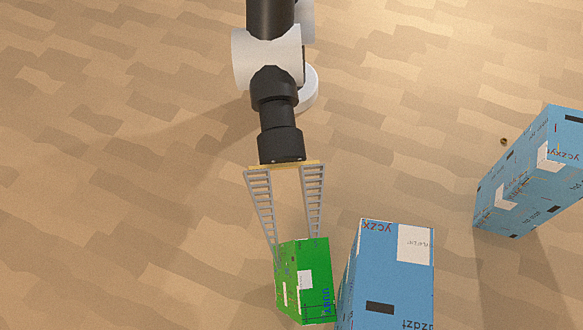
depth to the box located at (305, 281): 39.9 centimetres
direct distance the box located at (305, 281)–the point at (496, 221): 32.5 centimetres
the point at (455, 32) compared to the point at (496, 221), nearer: The point at (496, 221)
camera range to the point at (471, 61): 74.9 centimetres
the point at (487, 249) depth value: 58.1 centimetres
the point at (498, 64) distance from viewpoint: 74.3 centimetres
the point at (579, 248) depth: 57.5 centimetres
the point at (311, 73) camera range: 71.1 centimetres
